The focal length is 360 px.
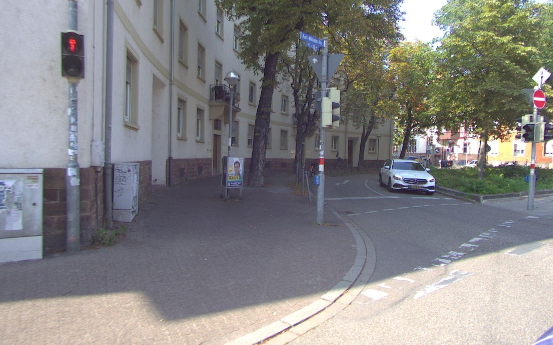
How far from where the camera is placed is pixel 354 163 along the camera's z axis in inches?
1682

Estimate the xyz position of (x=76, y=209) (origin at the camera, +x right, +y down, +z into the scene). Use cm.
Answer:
(-267, 48, 467)

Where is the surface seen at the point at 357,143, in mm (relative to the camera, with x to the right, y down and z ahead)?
(9348, -3286, 42544)

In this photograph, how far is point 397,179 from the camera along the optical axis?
16121mm

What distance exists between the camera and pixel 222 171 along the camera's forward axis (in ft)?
35.6

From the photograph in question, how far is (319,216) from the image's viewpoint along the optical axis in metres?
8.39

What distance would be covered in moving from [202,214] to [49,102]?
393 centimetres

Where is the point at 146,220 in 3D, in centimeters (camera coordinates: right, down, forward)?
(-246, 87, 669)

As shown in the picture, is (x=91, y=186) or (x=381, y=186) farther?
(x=381, y=186)

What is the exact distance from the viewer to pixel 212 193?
37.5 feet

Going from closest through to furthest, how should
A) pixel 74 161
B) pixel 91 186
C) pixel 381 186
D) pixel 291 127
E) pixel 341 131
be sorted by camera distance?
pixel 74 161, pixel 91 186, pixel 381 186, pixel 291 127, pixel 341 131

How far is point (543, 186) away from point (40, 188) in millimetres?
19851

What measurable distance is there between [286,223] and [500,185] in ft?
40.1

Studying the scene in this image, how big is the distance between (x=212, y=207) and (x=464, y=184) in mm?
13038

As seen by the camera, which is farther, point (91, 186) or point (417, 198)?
point (417, 198)

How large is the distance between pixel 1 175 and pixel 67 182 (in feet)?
2.52

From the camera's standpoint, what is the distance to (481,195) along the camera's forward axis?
14085mm

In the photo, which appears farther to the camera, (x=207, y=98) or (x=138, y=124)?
(x=207, y=98)

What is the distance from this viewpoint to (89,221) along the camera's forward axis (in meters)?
4.91

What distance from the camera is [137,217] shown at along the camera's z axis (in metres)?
6.79

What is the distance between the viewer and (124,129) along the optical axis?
299 inches

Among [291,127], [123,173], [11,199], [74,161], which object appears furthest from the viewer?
[291,127]

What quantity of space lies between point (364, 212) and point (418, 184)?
6.52m
